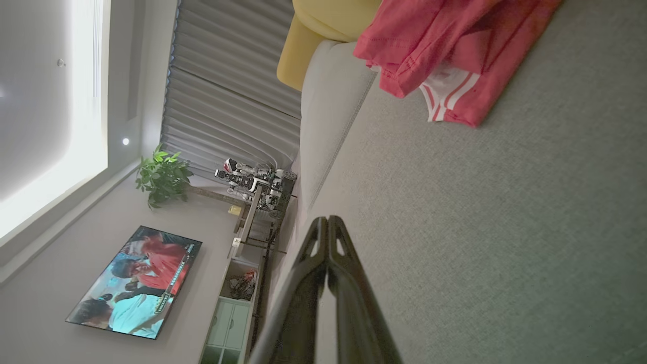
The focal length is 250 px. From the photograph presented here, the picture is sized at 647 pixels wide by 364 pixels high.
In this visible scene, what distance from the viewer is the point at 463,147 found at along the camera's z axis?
0.192 meters

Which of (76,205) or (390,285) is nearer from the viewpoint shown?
(390,285)

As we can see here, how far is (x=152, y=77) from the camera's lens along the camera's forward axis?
11.555 feet

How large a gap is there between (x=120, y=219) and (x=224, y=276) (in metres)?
1.560

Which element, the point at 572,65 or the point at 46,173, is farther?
the point at 46,173

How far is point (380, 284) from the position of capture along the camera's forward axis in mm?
241

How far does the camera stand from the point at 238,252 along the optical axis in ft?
8.320

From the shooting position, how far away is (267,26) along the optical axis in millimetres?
3267

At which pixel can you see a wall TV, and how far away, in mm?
(134, 282), 2459 mm

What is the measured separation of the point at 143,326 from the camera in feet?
7.219

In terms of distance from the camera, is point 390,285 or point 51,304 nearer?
point 390,285

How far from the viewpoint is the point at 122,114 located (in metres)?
3.343

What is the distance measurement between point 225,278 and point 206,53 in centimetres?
303.5

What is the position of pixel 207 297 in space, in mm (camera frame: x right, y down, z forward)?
(-1277, 1041, 2726)

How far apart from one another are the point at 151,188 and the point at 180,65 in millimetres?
1795

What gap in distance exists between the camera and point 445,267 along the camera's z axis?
0.184m

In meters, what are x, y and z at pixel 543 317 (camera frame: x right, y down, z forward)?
(0.118, 0.061, 0.129)

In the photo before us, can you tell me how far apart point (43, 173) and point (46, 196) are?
0.928 feet

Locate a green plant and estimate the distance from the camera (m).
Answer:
[161, 182], 3.462 m
